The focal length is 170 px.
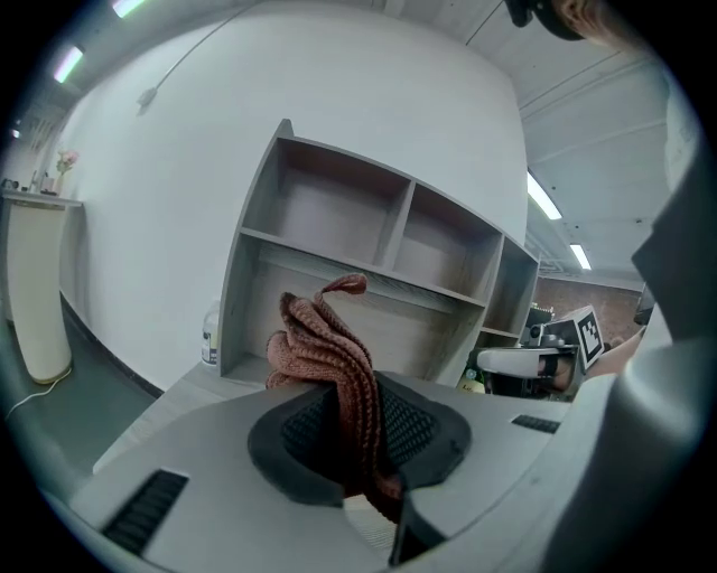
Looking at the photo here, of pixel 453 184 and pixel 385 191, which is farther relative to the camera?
pixel 453 184

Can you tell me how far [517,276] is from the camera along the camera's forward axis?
529mm

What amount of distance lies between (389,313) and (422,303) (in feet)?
0.367

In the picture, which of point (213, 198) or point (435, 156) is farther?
point (435, 156)

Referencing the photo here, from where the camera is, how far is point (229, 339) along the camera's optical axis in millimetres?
334

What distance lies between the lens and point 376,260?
0.419 metres

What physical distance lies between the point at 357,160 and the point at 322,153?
0.082 meters

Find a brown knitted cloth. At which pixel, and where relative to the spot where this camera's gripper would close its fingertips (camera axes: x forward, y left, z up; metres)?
(337, 359), offset (-0.021, 0.020, 0.013)

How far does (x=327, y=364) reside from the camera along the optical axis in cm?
8.9

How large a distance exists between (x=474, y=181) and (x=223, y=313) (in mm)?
854

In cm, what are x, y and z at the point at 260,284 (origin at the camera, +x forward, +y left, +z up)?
(41.8, 26.8, 0.4)

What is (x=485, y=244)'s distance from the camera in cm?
45.5

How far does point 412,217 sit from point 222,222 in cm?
56.1

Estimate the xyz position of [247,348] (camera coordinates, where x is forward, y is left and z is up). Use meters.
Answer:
(0.431, 0.335, -0.185)

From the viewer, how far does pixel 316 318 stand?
100 mm

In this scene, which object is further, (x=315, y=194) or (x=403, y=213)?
(x=315, y=194)

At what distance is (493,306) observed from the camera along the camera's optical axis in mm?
576

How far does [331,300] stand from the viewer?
46.2 centimetres
